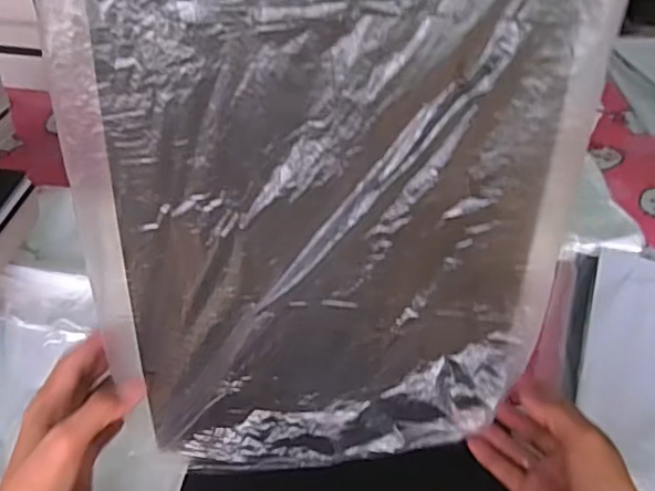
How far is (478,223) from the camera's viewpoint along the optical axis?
0.401 meters

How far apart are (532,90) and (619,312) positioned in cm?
45.8

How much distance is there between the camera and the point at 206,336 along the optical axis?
434 millimetres

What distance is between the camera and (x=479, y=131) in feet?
1.224

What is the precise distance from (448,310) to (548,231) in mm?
80

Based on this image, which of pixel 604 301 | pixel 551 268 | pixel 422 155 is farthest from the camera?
pixel 604 301

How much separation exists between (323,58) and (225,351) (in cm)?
20.2

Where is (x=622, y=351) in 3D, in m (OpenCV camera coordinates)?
(0.310, 0.113, 0.697)

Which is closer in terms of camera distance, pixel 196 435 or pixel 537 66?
pixel 537 66

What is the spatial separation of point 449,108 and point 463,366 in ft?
0.595

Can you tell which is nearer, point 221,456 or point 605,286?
point 221,456

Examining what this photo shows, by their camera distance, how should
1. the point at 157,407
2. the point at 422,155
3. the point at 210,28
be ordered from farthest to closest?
the point at 157,407 → the point at 422,155 → the point at 210,28

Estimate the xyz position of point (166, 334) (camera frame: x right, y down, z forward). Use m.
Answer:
(-0.107, 0.060, 0.431)

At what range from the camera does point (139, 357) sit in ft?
1.437

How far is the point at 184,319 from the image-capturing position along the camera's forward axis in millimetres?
426

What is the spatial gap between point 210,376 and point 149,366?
0.138ft

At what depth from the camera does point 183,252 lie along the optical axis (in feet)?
1.306

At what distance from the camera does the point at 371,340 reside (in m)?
0.446

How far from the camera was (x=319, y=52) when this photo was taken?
1.158 ft

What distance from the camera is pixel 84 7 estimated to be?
33.4cm

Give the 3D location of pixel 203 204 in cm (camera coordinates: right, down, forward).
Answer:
(-7.2, -2.3, 38.4)

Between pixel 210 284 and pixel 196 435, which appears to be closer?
pixel 210 284

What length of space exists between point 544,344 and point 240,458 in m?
0.363
